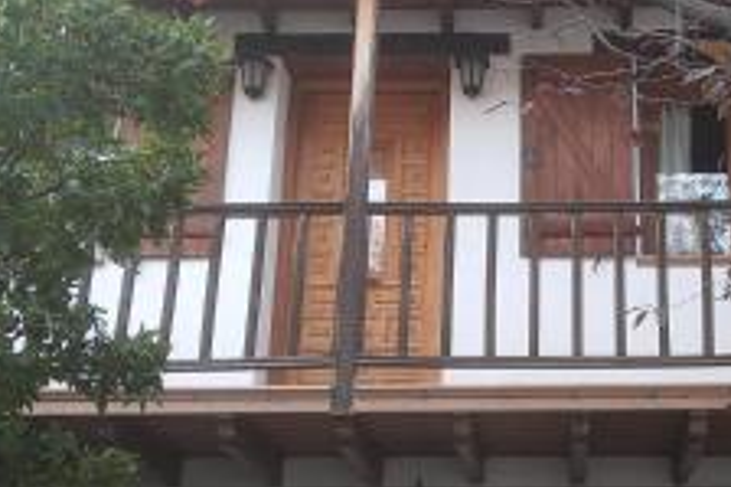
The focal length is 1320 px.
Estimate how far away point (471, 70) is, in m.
7.84
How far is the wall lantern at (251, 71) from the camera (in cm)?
794.3
